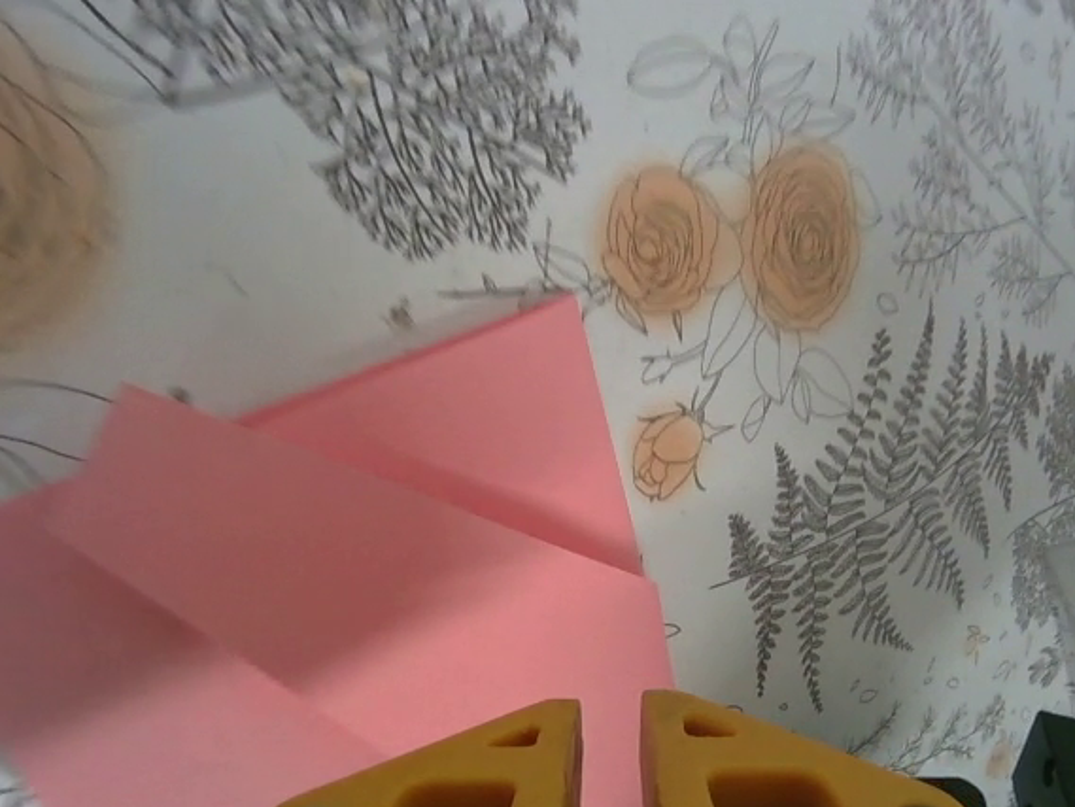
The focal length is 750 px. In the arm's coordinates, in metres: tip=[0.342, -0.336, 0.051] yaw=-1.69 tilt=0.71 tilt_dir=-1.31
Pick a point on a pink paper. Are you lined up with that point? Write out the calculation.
Pink paper: at (422, 618)
Spot straight below the gripper: (465, 629)
Gap right in the picture ≈ -0.008 m
Gap up in the picture ≈ 0.004 m
Picture right, in the arm's axes = (cos(yaw), sin(yaw)) = (cos(-1.69), sin(-1.69)) = (-0.119, -0.993)
Picture up, in the arm's axes = (-sin(yaw), cos(yaw)) = (0.993, -0.119)
Move = gap right × picture right + gap up × picture up = -0.008 × (-0.119, -0.993) + 0.004 × (0.993, -0.119) = (0.005, 0.007) m
Goal = tip + move = (0.342, -0.336) + (0.005, 0.007) = (0.347, -0.329) m
Length of the move = √(0.005² + 0.007²) = 0.009 m
Lined up (within 0.02 m)? 0.009 < 0.02, so yes
